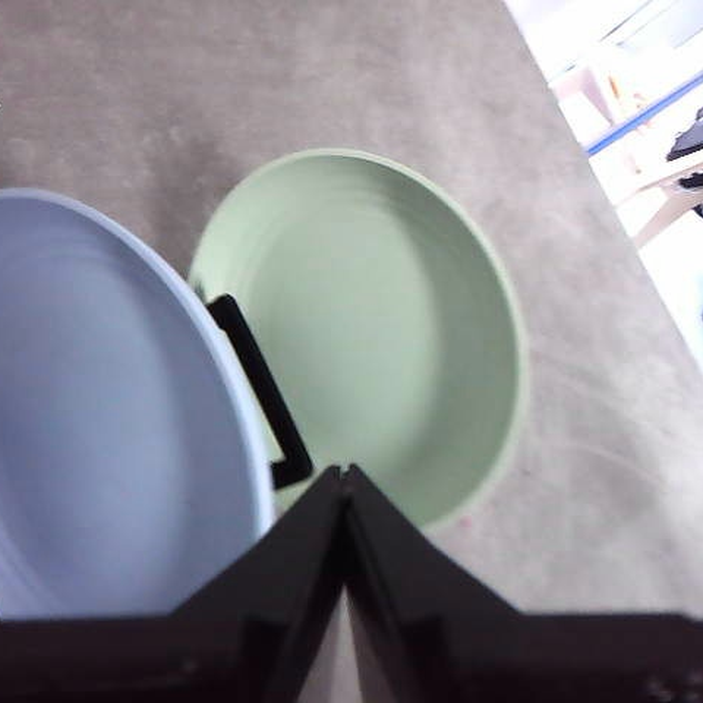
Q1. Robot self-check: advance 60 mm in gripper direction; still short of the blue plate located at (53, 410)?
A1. Yes.

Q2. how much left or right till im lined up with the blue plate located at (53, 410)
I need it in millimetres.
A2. Should be 116 mm to the left.

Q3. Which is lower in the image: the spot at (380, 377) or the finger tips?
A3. The finger tips are lower in the image.

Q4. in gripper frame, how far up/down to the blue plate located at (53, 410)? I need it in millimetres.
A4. It's 44 mm down in the gripper's frame.

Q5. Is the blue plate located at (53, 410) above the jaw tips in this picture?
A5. Yes.

